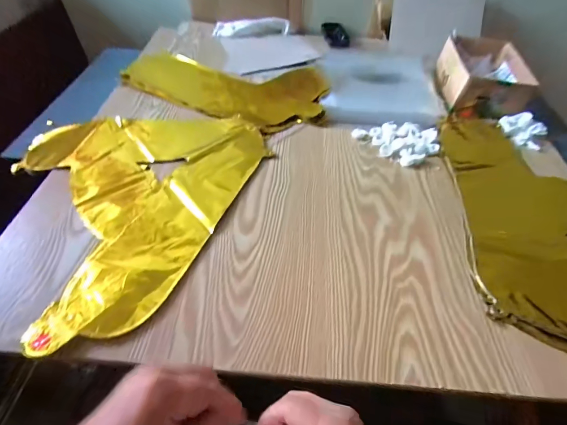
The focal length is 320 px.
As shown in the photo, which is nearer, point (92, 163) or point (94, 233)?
point (94, 233)

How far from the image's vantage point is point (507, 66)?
646 mm

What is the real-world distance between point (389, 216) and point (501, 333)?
0.180m

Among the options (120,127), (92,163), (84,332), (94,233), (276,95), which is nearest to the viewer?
(84,332)

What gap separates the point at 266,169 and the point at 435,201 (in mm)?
254

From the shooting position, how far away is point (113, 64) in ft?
2.384

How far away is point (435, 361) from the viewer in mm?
316

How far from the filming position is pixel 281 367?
30.7 cm

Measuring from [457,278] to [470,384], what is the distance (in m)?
0.117

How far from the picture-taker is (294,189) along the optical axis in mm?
466

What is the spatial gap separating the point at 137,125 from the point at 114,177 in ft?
0.440

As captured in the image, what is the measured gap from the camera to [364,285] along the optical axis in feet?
1.206

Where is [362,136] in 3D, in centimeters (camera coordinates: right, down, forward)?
(13.7, -13.1, 55.1)

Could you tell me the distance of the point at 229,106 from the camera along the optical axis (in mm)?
609

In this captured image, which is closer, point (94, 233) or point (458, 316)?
point (458, 316)

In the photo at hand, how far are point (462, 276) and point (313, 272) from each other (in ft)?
0.586

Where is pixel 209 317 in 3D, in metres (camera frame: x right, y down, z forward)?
(-0.078, 0.112, 0.337)

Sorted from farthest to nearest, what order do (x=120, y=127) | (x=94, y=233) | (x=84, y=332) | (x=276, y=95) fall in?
(x=276, y=95) → (x=120, y=127) → (x=94, y=233) → (x=84, y=332)

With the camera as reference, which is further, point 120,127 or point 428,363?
point 120,127

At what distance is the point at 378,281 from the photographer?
1.220 feet

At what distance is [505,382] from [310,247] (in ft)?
0.772

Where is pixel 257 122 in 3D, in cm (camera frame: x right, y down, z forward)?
(-4.5, -15.8, 55.6)

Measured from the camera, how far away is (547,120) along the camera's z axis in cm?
75.9
